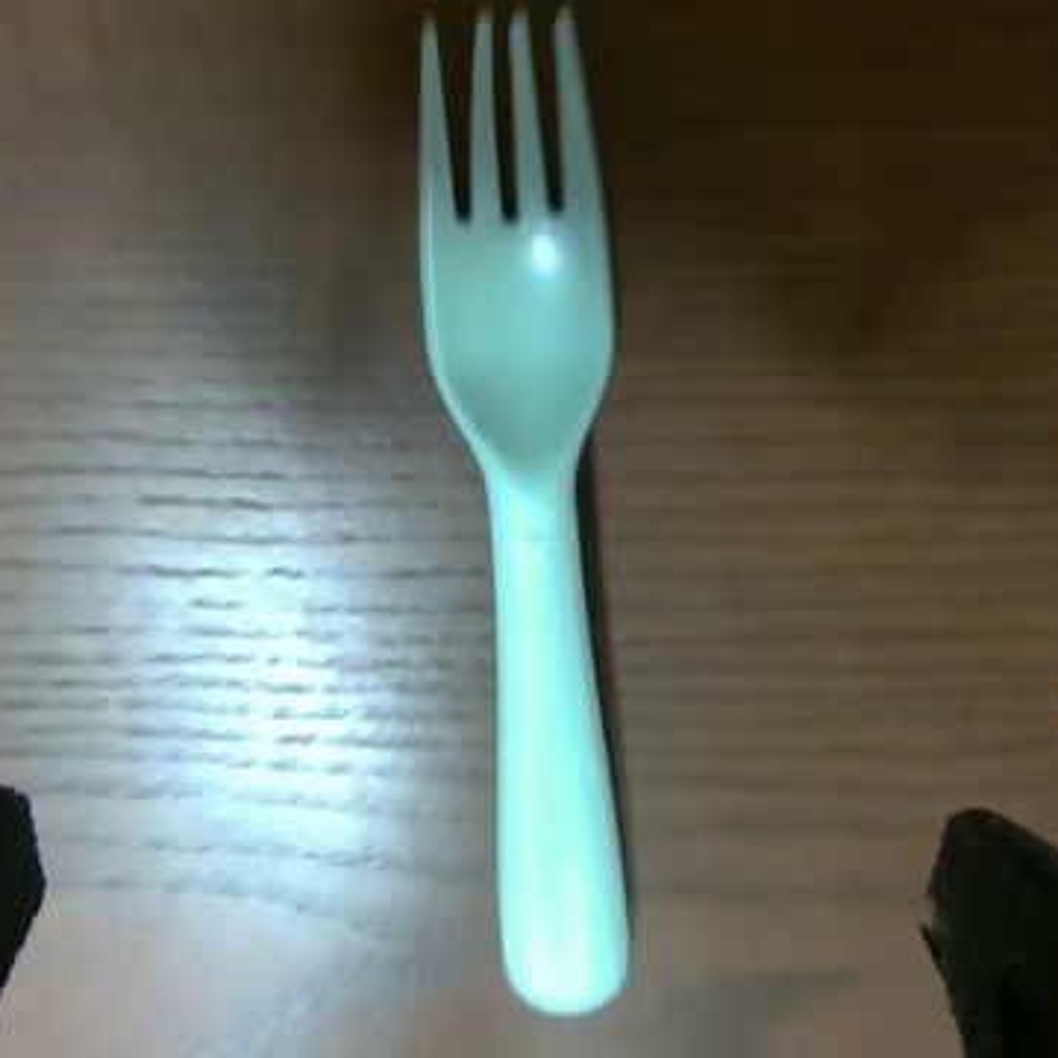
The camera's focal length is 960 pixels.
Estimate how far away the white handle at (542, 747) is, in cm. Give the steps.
Physical size ≈ 1.7 cm
Opposite edges: (501, 751), (603, 742)
Size in the image = √((603 - 501)² + (751 - 742)²) = 102 px
Distance = focal length · physical size / size in the image = 960 · 1.7 / 102 = 16.0 cm
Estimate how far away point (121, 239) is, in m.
0.133
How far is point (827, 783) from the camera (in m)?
0.161
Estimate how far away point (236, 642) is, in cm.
15.5
